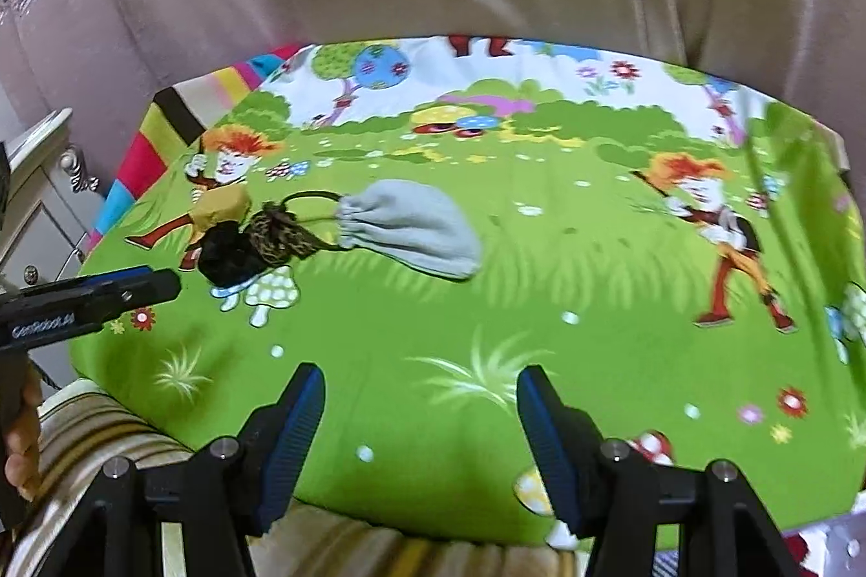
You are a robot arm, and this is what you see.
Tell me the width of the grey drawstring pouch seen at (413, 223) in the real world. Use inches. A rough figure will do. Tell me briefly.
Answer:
Close to 3 inches.
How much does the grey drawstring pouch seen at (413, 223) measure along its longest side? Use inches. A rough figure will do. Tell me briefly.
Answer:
About 5 inches.
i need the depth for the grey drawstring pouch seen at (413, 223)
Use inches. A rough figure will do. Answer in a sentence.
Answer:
The grey drawstring pouch seen at (413, 223) sits about 13 inches away.
